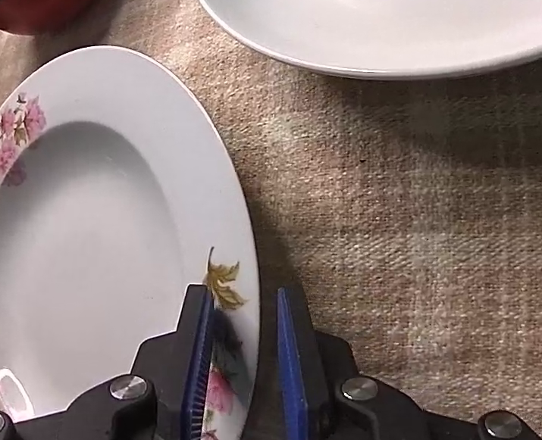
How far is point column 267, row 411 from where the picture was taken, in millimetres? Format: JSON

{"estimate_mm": 141}

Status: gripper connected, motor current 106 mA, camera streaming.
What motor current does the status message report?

106 mA

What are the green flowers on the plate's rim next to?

The flowers are pink, not green.

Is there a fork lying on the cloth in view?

No, there is no fork in view.

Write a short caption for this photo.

Gripper closing in on a floral plate

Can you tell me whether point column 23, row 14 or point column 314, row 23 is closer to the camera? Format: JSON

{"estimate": "point column 314, row 23"}

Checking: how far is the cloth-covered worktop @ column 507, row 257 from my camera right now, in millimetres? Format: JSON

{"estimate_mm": 115}

